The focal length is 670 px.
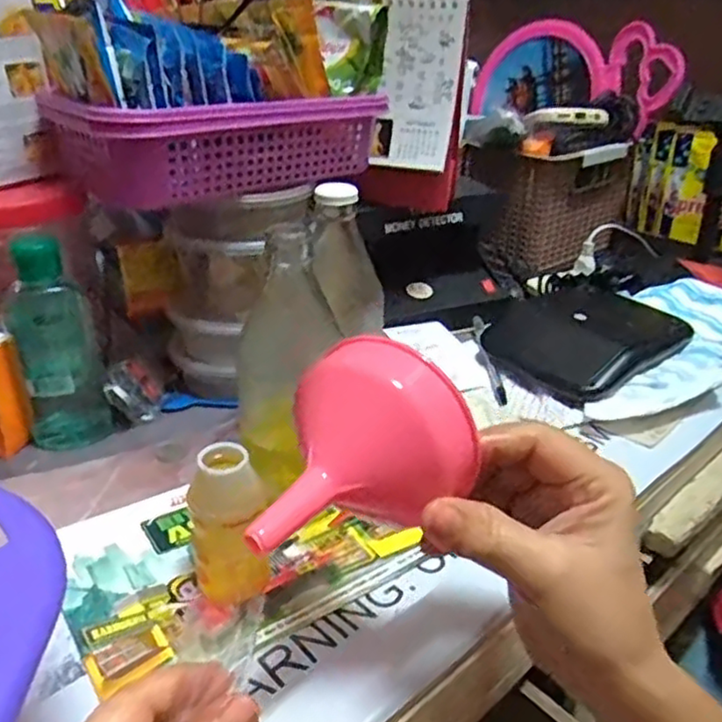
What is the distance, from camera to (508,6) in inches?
35.89

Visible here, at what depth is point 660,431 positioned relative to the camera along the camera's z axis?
501mm

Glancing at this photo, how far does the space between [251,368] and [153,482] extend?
11.1cm

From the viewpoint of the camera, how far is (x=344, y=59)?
49.5 centimetres

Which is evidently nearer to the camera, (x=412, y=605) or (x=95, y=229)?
(x=412, y=605)

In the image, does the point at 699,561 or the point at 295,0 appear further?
the point at 699,561

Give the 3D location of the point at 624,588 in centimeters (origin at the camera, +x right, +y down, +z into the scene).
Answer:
(10.2, 8.8, 26.2)

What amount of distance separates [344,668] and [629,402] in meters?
0.312

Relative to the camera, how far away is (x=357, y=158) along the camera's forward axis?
1.671 feet

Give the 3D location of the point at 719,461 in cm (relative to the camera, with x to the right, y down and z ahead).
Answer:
(27.6, 7.8, 52.3)

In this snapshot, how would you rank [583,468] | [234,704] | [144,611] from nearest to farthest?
[234,704] → [583,468] → [144,611]

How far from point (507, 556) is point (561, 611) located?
0.029m

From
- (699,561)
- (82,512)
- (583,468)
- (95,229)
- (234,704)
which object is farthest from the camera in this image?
(699,561)

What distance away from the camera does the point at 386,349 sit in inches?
10.71

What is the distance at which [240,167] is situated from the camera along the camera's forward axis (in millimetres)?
441

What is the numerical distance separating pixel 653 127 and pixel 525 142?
24.4 cm

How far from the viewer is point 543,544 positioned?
265 millimetres

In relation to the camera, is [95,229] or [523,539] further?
[95,229]

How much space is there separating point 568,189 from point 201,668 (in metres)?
0.623

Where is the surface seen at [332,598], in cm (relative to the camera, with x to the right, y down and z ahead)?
(-1.5, 13.0, 36.4)

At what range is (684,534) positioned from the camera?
0.477m

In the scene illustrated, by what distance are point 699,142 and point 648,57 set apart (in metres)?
0.115

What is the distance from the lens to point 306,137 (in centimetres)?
46.6
